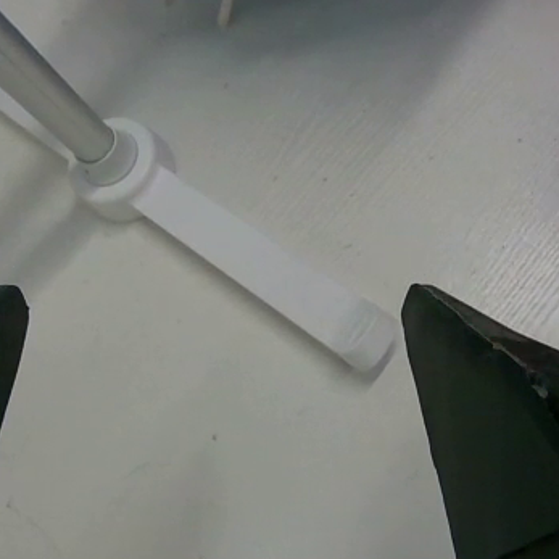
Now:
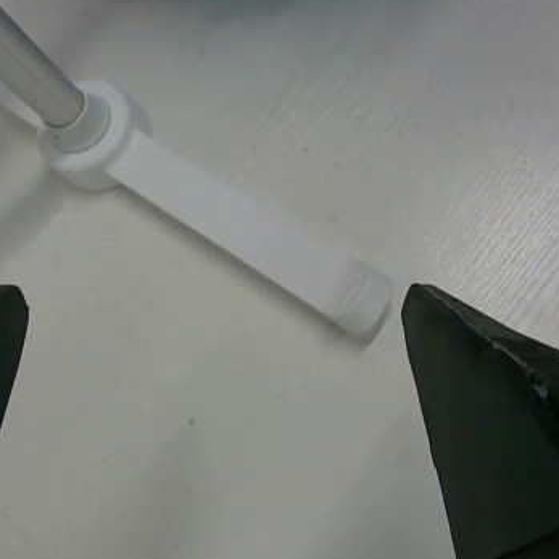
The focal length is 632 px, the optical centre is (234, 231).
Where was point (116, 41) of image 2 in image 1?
[146, 76]
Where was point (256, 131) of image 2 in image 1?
[278, 162]
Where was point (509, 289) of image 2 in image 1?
[518, 314]
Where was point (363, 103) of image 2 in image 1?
[379, 137]
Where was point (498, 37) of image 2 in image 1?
[507, 76]
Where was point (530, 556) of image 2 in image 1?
on the gripper
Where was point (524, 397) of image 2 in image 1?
on the gripper
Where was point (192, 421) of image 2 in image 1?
[214, 437]
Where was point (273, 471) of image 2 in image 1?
[291, 486]
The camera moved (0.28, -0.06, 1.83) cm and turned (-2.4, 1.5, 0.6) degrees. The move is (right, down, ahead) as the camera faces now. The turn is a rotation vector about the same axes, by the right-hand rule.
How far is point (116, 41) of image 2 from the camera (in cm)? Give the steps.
Same point in image 1: (146, 76)
Lens distortion: small
Without the rotation = (146, 76) rotated by (2.4, -1.5, -0.6) degrees = (126, 48)
Parallax in x = 126 − 116 = 10 px
Pixels from centre = 126 − 234 = -108 px
Depth = (focal length × move right − pixels from centre × move ahead) ÷ parallax = (632 × 0.28 − (-108) × 1.83) ÷ 10 = (176.96 − (-197.64)) ÷ 10 = 374.6 ÷ 10 = 37.5 cm
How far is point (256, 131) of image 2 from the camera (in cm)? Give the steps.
Same point in image 1: (278, 162)
Lens distortion: small
Without the rotation = (278, 162) rotated by (2.4, -1.5, -0.6) degrees = (261, 135)
Parallax in x = 261 − 256 = 5 px, too small to triangulate
Depth by eye ≈ 33.2 cm
